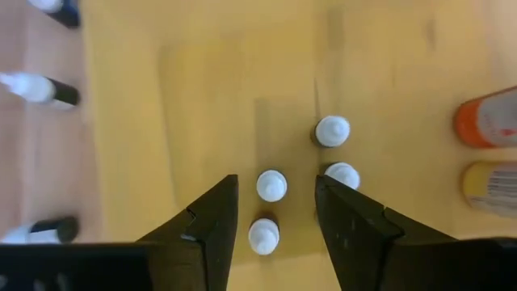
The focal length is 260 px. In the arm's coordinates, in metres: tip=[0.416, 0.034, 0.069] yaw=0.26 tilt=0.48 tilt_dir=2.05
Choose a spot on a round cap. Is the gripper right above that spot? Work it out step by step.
Round cap: at (271, 182)
Going straight down, the gripper lands at: (283, 184)
Gap right in the picture ≈ -0.006 m
Gap up in the picture ≈ 0.002 m
Picture right, in the arm's axes = (cos(yaw), sin(yaw)) = (cos(0.26), sin(0.26)) = (0.966, 0.257)
Picture up, in the arm's axes = (-sin(yaw), cos(yaw)) = (-0.257, 0.966)
Move = gap right × picture right + gap up × picture up = -0.006 × (0.966, 0.257) + 0.002 × (-0.257, 0.966) = (-0.006, 0.000) m
Target = tip + move = (0.416, 0.034) + (-0.006, 0.000) = (0.410, 0.034) m
Length of the move = √((-0.006)² + 0.000²) = 0.006 m
Lined up (within 0.02 m)? 0.006 < 0.02, so yes
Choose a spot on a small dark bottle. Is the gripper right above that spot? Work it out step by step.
Small dark bottle: at (67, 14)
Going straight down, the gripper lands at: (283, 184)
Gap right in the picture ≈ -0.156 m
Gap up in the picture ≈ 0.120 m
Picture right, in the arm's axes = (cos(yaw), sin(yaw)) = (cos(0.26), sin(0.26)) = (0.966, 0.257)
Picture up, in the arm's axes = (-sin(yaw), cos(yaw)) = (-0.257, 0.966)
Move = gap right × picture right + gap up × picture up = -0.156 × (0.966, 0.257) + 0.120 × (-0.257, 0.966) = (-0.182, 0.076) m
Target = tip + move = (0.416, 0.034) + (-0.182, 0.076) = (0.234, 0.110) m
Length of the move = √((-0.182)² + 0.076²) = 0.197 m
Lined up (within 0.02 m)? 0.197 ≥ 0.02, so no
